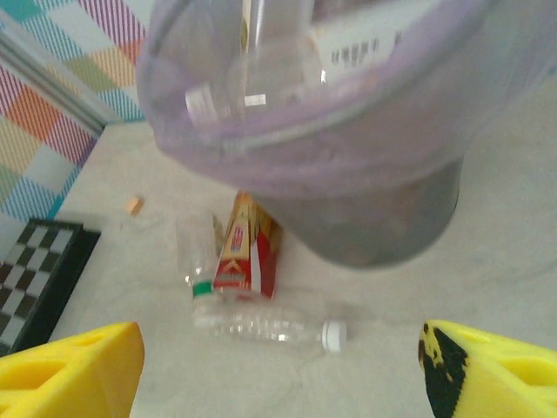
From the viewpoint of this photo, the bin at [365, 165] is 19 centimeters away.
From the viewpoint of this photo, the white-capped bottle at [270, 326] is 41 centimeters away.
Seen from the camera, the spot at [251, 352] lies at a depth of 42 centimeters.
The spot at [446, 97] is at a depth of 17 centimeters.
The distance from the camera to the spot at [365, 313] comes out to 38 centimeters.
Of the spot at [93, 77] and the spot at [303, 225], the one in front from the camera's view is the spot at [303, 225].
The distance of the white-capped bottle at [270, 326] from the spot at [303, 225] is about 16 centimeters.
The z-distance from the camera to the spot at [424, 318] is 36 centimeters.
